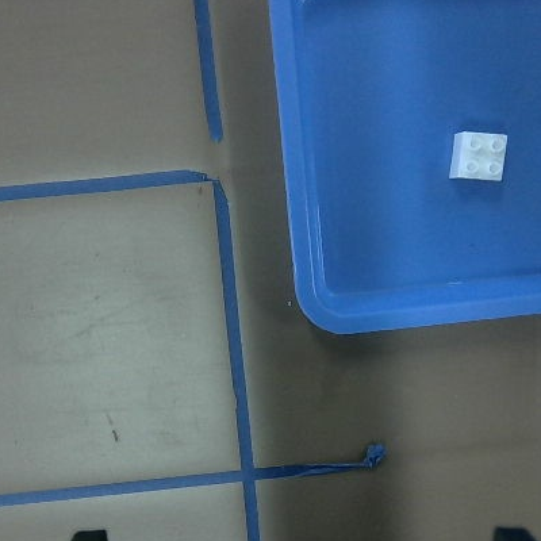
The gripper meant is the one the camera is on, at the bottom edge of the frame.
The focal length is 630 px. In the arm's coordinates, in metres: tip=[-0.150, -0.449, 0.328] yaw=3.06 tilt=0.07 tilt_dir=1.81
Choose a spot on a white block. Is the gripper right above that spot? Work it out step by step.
White block: at (478, 152)
Spot straight below the gripper: (261, 311)
Error right in the image ≈ 0.156 m
Error up in the image ≈ 0.118 m
Image right, in the arm's axes = (cos(yaw), sin(yaw)) = (cos(3.06), sin(3.06)) = (-0.997, 0.082)
Image up, in the arm's axes = (-sin(yaw), cos(yaw)) = (-0.082, -0.997)
Move = error right × image right + error up × image up = 0.156 × (-0.997, 0.082) + 0.118 × (-0.082, -0.997) = (-0.165, -0.105) m
New position = tip + move = (-0.150, -0.449) + (-0.165, -0.105) = (-0.315, -0.554) m
Length of the move = √((-0.165)² + (-0.105)²) = 0.196 m
Lined up (within 0.02 m)? 0.196 ≥ 0.02, so no
